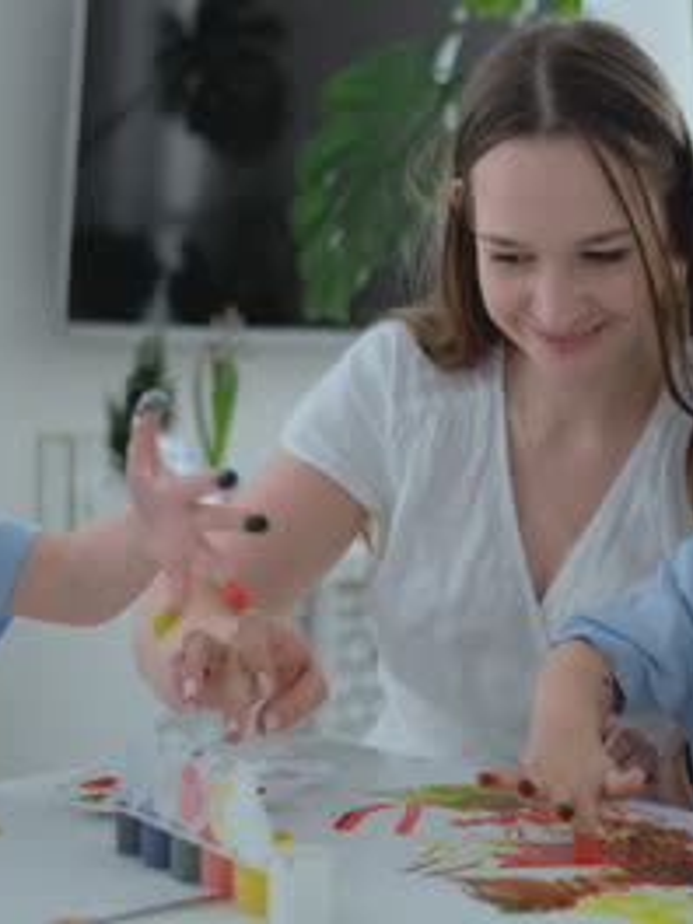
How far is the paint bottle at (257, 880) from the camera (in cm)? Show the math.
Opposite edges: (276, 830), (245, 913)
Physical size ≈ 4.7 cm
Size in the image = √((276 − 245)² + (913 − 830)²) = 89 px
Focal length ≈ 1770 px
Distance = focal length × physical size / size in the image = 1770 × 4.7 / 89 = 93.5 cm
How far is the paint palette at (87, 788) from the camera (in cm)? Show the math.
Opposite edges: (61, 785), (119, 785)
Physical size ≈ 3.8 cm
Size in the image = 119 − 61 = 58 px
Distance = focal length × physical size / size in the image = 1770 × 3.8 / 58 = 116.0 cm
